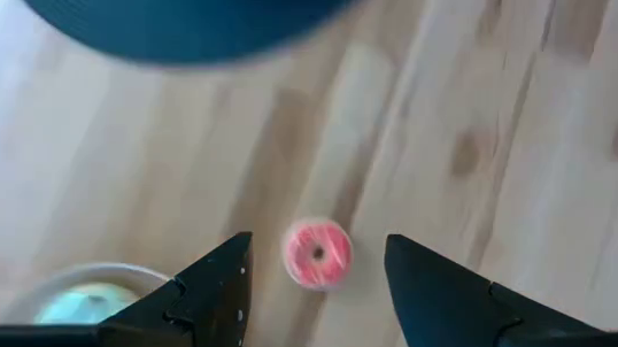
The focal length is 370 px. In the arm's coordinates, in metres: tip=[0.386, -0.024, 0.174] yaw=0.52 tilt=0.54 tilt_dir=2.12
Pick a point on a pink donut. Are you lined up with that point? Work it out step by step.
Pink donut: pixel (317, 246)
Going straight down, the gripper lands at: (312, 256)
Offset right in the picture: about 0.004 m
Offset up in the picture: about 0.007 m
Picture right, in the arm's axes = (cos(yaw), sin(yaw)) = (cos(0.52), sin(0.52)) = (0.868, 0.497)
Picture up, in the arm's axes = (-sin(yaw), cos(yaw)) = (-0.497, 0.868)
Move = offset right * picture right + offset up * picture up = 0.004 * (0.868, 0.497) + 0.007 * (-0.497, 0.868) = (0.000, 0.008) m
Target = tip + move = (0.386, -0.024) + (0.000, 0.008) = (0.386, -0.016) m
Distance to move = sqrt(0.000^2 + 0.008^2) = 0.008 m
Lined up (within 0.02 m)? 0.008 < 0.02, so yes
